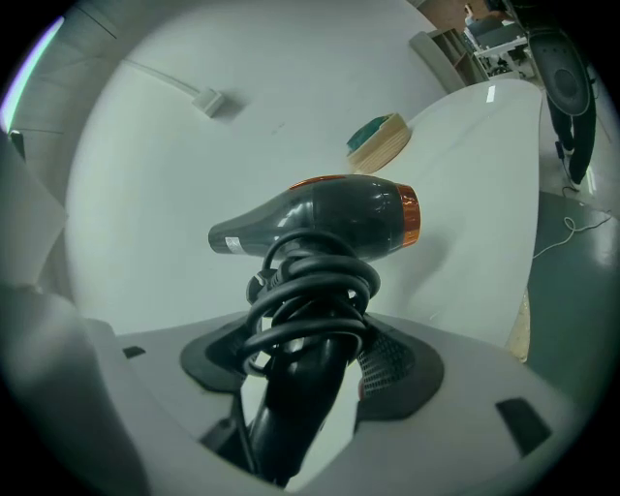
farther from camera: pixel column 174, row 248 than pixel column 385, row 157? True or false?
True.
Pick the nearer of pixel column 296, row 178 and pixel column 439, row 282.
Pixel column 439, row 282.
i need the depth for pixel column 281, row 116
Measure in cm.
40.7 centimetres.
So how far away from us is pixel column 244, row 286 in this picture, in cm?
57.5 centimetres.
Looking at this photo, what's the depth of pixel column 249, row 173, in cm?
45.3 centimetres.
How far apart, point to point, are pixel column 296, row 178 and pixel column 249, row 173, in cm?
16.6 centimetres.
